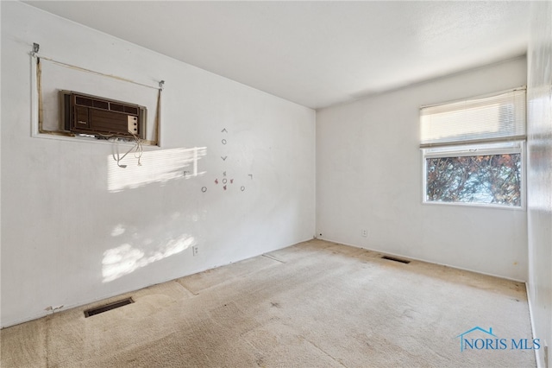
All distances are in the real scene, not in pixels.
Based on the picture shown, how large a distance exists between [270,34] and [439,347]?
119 inches

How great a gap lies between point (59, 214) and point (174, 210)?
1042mm

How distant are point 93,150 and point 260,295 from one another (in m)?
2.22

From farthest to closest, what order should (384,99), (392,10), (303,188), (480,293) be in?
(303,188), (384,99), (480,293), (392,10)

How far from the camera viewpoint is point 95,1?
2.02m

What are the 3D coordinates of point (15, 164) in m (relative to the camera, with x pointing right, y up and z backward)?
(-2.15, 0.16, -2.02)

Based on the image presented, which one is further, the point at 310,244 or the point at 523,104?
the point at 310,244

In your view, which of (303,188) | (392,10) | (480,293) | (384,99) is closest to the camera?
(392,10)

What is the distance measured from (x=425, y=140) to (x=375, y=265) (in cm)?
195

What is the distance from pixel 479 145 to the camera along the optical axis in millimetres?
3129

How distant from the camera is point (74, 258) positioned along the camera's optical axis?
7.50ft

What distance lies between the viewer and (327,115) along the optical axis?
4777 mm

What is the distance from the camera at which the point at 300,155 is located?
4688 millimetres

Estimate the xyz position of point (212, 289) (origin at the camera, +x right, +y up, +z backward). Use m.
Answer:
(-0.70, -1.16, -2.68)

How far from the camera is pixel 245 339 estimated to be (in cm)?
184

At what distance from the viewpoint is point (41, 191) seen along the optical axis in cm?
213

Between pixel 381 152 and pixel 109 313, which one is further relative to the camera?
pixel 381 152

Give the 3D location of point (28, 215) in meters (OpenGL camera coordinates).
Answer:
(-2.10, -0.27, -2.07)

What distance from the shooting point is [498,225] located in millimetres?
2982

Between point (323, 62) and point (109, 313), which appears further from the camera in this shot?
point (323, 62)

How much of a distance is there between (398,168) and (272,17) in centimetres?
284

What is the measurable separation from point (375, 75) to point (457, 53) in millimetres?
904

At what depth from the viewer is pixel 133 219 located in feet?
8.64
